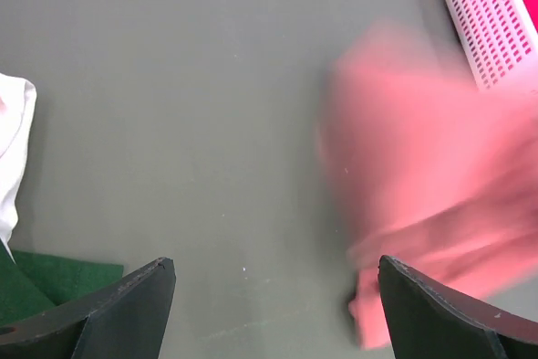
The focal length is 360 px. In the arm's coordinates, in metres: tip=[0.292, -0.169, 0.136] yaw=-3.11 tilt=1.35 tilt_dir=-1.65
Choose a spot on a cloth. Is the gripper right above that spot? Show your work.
Cloth: pixel (5, 98)
Spot straight below the gripper: (200, 316)
Offset right in the picture ≈ -0.141 m
Offset up in the picture ≈ 0.109 m
Picture right, in the arm's axes = (cos(yaw), sin(yaw)) = (cos(-3.11), sin(-3.11)) = (-1.000, -0.032)
Picture up, in the arm's axes = (-sin(yaw), cos(yaw)) = (0.032, -1.000)
Move = offset right × picture right + offset up × picture up = -0.141 × (-1.000, -0.032) + 0.109 × (0.032, -1.000) = (0.144, -0.104) m
Goal = tip + move = (0.292, -0.169) + (0.144, -0.104) = (0.436, -0.273) m
Length of the move = √(0.144² + (-0.104)²) = 0.178 m
Lined up (within 0.02 m)? 0.178 ≥ 0.02, so no
